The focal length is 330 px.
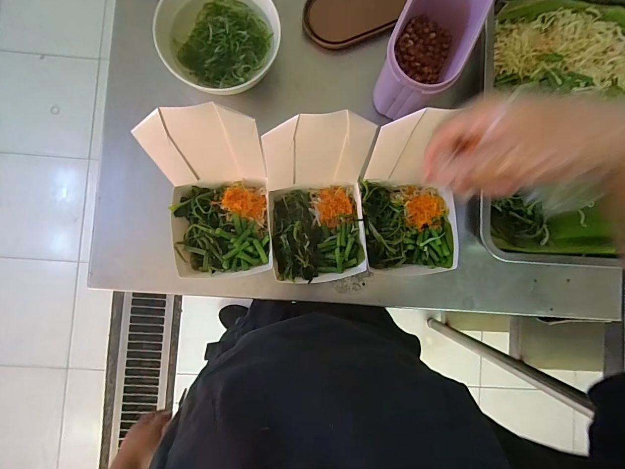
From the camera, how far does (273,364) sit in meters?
0.31

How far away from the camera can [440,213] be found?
46.4cm

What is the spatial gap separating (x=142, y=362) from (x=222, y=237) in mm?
1136

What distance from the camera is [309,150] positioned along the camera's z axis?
1.220 feet

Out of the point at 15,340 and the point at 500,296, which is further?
the point at 15,340

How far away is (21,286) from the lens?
124.9 cm

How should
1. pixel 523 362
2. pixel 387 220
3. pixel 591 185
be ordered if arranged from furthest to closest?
1. pixel 523 362
2. pixel 387 220
3. pixel 591 185

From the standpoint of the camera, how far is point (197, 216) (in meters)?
0.45

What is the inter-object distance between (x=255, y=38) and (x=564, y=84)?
450mm

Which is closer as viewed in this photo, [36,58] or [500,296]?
[500,296]

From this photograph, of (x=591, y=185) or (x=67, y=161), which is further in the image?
(x=67, y=161)

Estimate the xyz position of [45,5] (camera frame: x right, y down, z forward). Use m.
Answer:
(-1.071, -0.917, 1.345)

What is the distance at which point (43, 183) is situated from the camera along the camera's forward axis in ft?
4.33

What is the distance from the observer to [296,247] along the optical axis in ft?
1.48

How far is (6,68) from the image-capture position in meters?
1.24

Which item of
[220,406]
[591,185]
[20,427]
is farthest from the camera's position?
[20,427]

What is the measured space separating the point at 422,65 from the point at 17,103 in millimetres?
1553

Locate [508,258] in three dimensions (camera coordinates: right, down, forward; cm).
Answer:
(26.2, 3.2, 44.8)

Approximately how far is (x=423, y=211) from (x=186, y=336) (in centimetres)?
110.1

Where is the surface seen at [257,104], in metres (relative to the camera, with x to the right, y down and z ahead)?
(-0.082, -0.196, 0.505)

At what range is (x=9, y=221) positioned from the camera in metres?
1.25

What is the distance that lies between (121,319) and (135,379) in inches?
9.70

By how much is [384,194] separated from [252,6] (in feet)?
1.04
